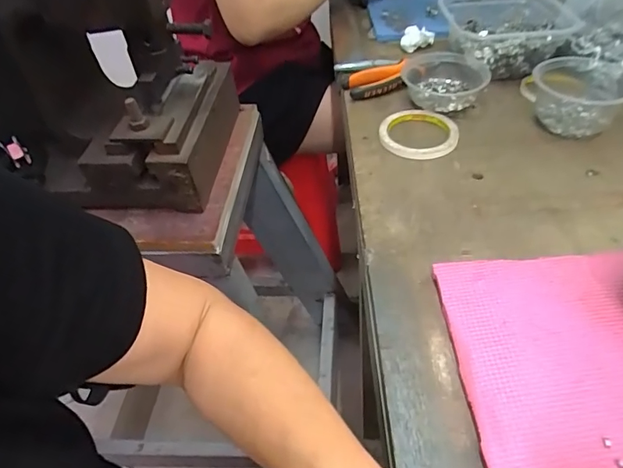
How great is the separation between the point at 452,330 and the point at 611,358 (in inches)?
4.62

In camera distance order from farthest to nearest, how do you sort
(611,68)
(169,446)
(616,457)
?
1. (169,446)
2. (611,68)
3. (616,457)

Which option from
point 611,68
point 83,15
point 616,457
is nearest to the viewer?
point 616,457

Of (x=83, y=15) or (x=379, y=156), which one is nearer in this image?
(x=83, y=15)

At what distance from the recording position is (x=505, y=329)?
35.7 cm

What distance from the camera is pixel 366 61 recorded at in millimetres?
679

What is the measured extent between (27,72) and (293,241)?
49.5cm

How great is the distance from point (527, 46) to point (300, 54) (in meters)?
0.48

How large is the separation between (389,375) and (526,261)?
0.541 feet

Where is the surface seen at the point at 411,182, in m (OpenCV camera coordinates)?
(0.114, -0.059, 0.509)

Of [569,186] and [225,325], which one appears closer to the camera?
[225,325]

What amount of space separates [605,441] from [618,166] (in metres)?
0.33

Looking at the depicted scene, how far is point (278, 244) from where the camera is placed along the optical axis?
2.944ft

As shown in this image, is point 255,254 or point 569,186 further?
point 255,254

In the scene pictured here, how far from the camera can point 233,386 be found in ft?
0.98

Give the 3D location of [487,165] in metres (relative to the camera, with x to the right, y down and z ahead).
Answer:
(0.204, -0.080, 0.513)

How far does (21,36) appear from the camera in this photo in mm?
473

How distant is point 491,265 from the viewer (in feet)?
1.32

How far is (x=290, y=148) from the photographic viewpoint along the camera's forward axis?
0.99 metres

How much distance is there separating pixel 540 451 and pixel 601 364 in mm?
88

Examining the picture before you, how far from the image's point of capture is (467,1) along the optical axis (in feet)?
2.26

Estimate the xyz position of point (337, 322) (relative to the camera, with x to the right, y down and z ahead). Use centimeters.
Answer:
(7.2, 23.8, 123.3)

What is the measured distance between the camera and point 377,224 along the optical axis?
1.523ft
